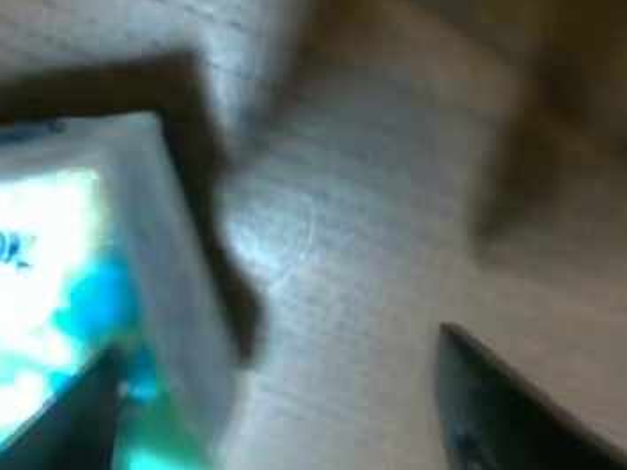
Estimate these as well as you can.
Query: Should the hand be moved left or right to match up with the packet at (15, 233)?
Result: Hmm, left.
